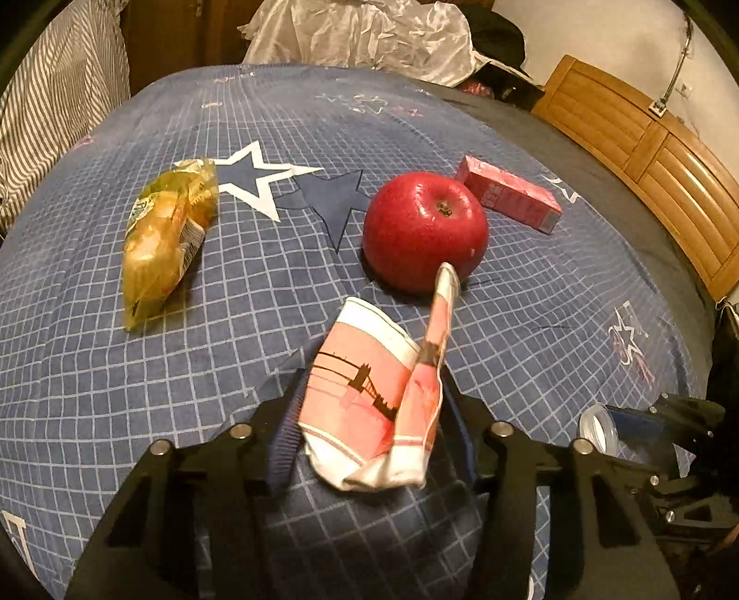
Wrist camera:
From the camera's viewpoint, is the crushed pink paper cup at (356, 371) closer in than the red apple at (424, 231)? yes
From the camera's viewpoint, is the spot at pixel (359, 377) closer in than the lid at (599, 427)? yes
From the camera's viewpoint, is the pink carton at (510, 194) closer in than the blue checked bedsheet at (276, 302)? no
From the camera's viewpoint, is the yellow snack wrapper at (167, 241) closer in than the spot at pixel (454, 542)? no
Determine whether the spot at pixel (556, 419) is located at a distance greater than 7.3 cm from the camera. yes
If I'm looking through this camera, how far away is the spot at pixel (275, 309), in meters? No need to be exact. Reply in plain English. The spot at pixel (275, 309) is at a depth of 0.14 m.
